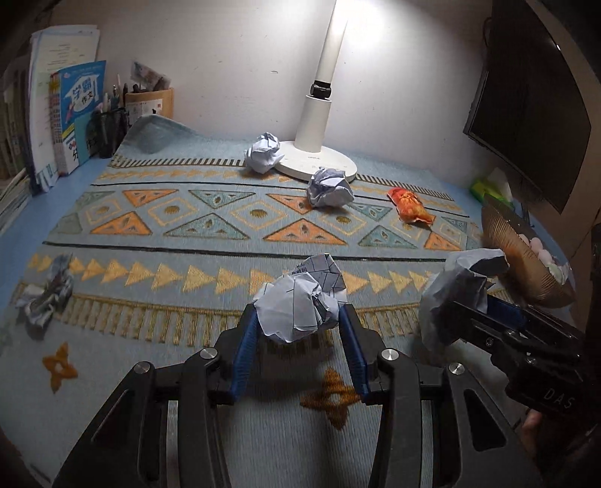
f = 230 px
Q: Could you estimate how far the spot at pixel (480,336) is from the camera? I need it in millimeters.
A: Approximately 91 mm.
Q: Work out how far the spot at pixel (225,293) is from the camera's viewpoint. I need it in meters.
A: That's 0.166 m.
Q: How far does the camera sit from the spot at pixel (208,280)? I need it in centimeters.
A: Its depth is about 17.1 cm.
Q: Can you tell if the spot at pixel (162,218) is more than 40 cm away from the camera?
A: no
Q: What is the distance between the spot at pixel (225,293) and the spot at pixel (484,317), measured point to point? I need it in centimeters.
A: My estimate is 17.6 cm.
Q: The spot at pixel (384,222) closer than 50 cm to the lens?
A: yes
